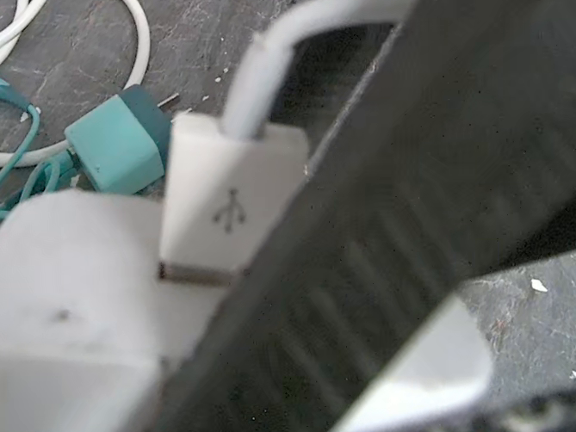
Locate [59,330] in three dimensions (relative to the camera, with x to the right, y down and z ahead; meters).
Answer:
(-0.021, 0.010, 0.053)

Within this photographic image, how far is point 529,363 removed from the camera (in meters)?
0.26

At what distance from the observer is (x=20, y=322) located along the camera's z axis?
0.173ft

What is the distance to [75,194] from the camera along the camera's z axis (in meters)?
0.07

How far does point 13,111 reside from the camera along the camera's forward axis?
0.31 meters

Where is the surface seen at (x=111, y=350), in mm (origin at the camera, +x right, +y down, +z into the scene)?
(-16, 11, 52)

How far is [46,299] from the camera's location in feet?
0.18

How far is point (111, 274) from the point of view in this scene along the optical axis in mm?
60

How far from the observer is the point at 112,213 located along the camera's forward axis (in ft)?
0.23

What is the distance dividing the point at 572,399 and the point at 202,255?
0.109 ft

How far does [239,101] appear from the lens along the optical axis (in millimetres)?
60

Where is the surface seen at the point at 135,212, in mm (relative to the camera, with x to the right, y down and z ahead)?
(-19, -1, 70)

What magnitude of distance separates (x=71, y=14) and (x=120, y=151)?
131mm

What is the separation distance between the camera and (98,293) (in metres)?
0.06
